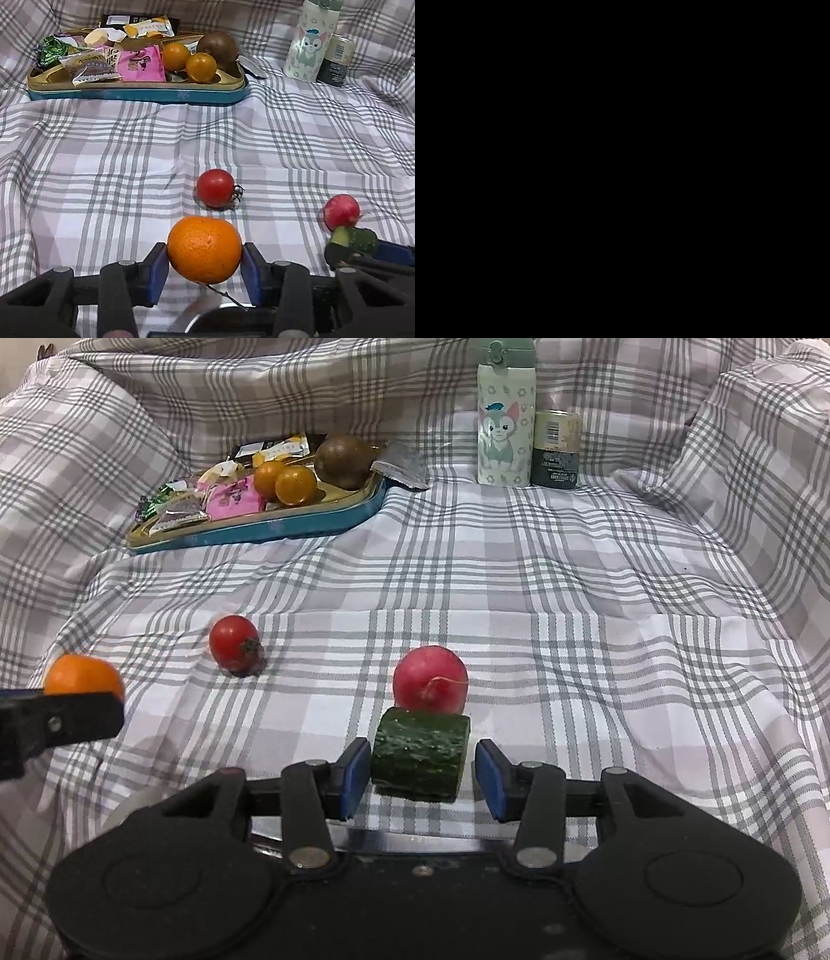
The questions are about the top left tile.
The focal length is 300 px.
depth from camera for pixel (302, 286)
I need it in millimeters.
The depth is 84 mm.

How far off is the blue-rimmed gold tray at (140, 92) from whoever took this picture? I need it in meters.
About 0.36 m.

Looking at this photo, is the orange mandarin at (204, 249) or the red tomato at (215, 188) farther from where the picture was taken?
The red tomato, by depth.

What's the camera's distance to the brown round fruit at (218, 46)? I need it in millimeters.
I'd say 392 mm.

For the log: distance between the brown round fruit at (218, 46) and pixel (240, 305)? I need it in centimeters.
Looks like 33 cm.

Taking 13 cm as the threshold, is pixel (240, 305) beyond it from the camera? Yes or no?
Yes

